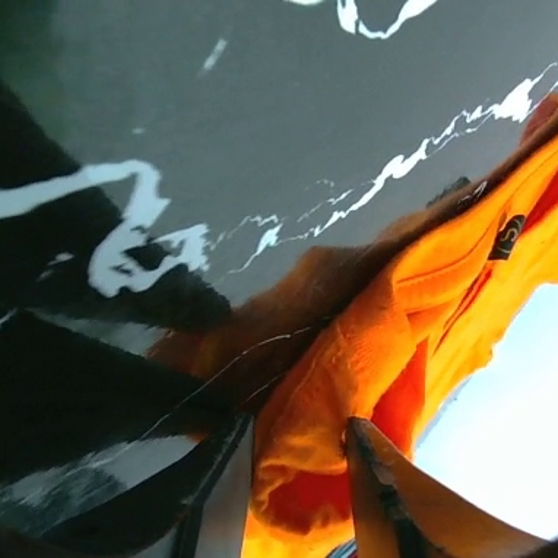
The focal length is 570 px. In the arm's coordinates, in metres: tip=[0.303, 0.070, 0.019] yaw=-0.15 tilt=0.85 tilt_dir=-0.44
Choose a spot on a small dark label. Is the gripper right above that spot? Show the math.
Small dark label: at (509, 234)
Where the gripper would land: (294, 429)
Offset right in the picture ≈ 0.113 m
Offset up in the picture ≈ -0.019 m, ignoring height (the point only appears above the landing spot because of the viewpoint)
Picture right, in the arm's axes = (cos(yaw), sin(yaw)) = (cos(-0.15), sin(-0.15)) = (0.989, -0.149)
Picture up, in the arm's axes = (-sin(yaw), cos(yaw)) = (0.149, 0.989)
Move = offset right × picture right + offset up × picture up = 0.113 × (0.989, -0.149) + (-0.019) × (0.149, 0.989) = (0.109, -0.036) m
New position = tip + move = (0.303, 0.070) + (0.109, -0.036) = (0.412, 0.034) m
Length of the move = √(0.109² + (-0.036)²) = 0.115 m
Lined up (within 0.02 m)? 0.115 ≥ 0.02, so no
